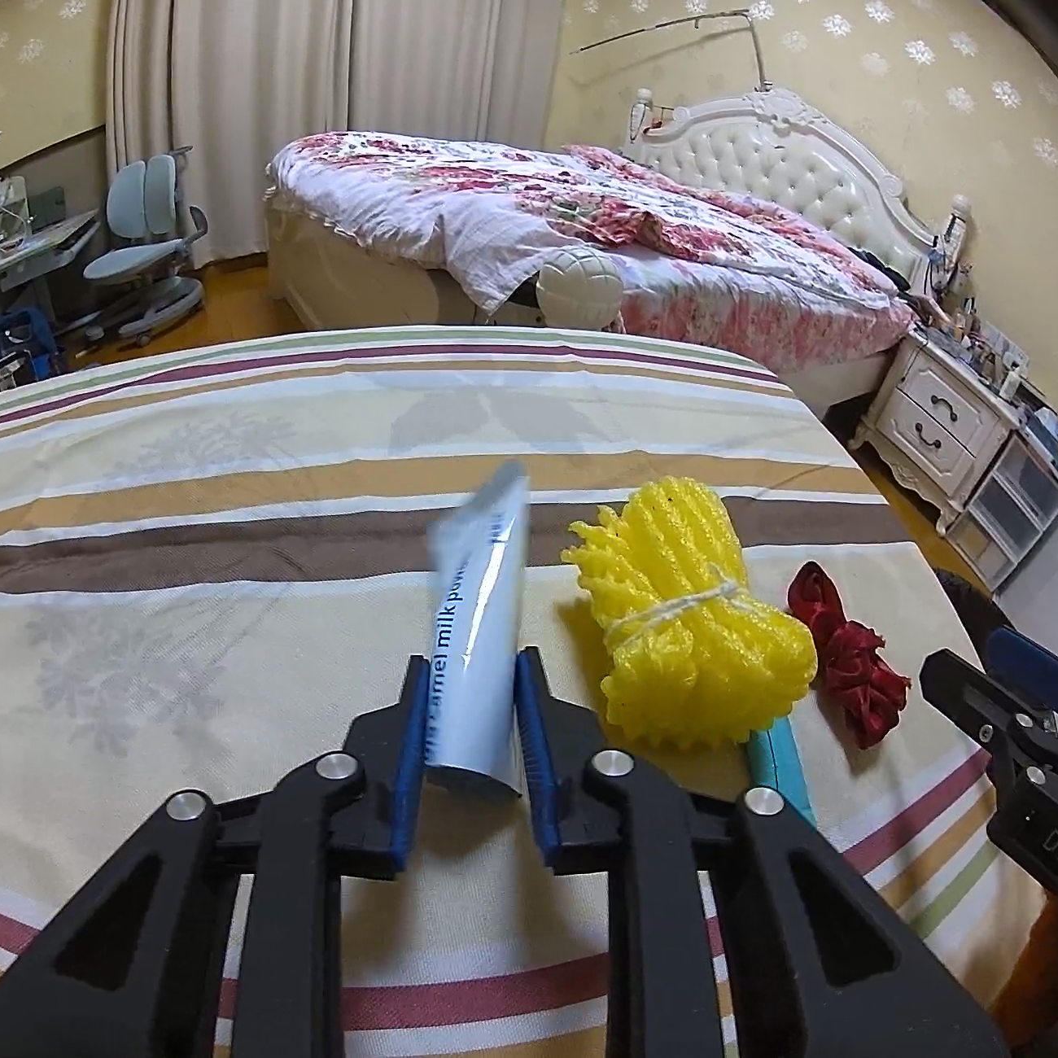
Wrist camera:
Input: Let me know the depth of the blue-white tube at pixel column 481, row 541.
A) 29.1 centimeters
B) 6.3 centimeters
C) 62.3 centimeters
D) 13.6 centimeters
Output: D
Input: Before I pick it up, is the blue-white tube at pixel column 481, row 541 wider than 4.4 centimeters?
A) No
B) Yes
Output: A
